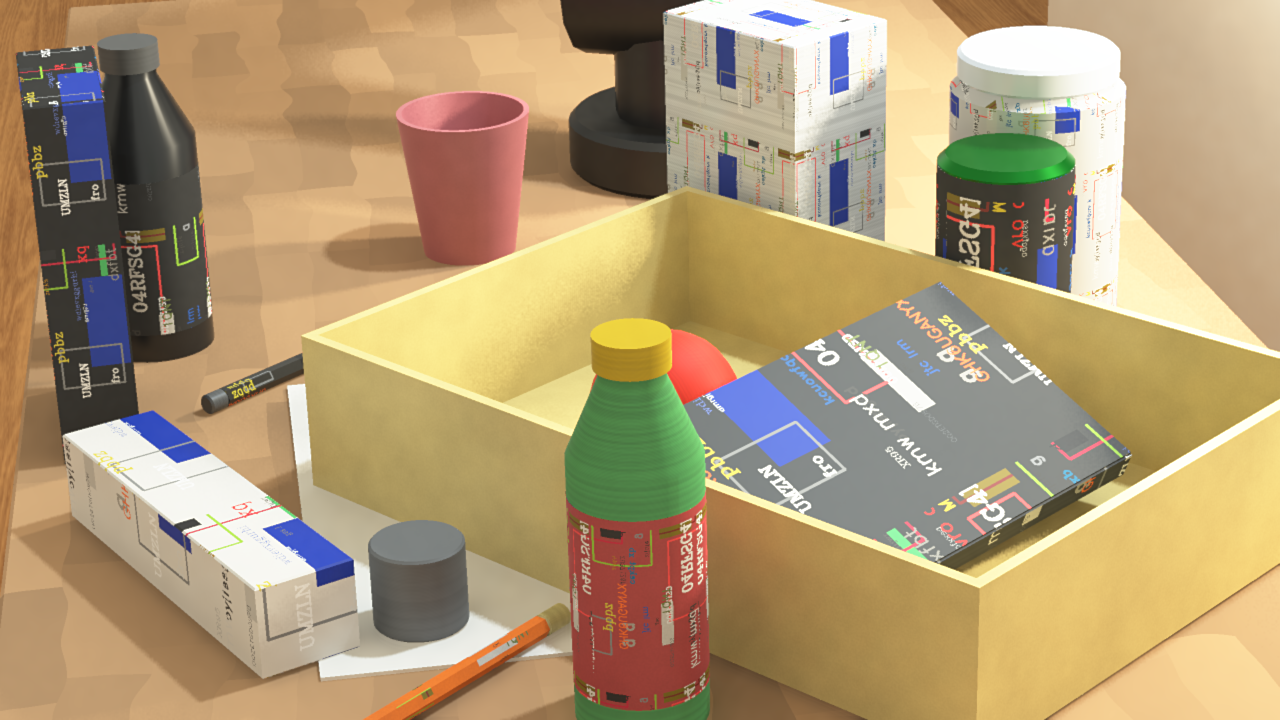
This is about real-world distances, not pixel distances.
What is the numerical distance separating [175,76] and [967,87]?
710 mm

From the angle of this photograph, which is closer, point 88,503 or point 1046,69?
point 88,503

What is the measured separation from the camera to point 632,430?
1018 mm

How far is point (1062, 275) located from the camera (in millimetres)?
1322

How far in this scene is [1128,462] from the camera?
121.7cm

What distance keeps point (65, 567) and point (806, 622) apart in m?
0.345

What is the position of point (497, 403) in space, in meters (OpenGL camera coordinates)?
(-0.061, -0.019, -1.175)

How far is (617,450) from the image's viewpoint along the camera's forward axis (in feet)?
3.344

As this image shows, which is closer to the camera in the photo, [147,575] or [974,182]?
[147,575]

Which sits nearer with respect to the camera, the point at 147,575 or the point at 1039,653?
the point at 1039,653

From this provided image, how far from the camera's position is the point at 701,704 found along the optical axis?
1070 millimetres

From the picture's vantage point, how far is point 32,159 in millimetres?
1252

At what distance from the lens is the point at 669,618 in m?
1.043

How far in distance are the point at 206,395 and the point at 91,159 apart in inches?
6.00

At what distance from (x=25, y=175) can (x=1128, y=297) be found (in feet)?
9.013

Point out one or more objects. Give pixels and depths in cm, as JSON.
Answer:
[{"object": "pencil", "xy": [253, 384], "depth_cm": 137.7}, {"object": "cylinder", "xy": [418, 581], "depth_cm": 112.6}]

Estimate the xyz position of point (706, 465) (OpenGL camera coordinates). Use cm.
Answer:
(2.8, -4.4, -116.2)

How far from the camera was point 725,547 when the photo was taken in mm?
1097
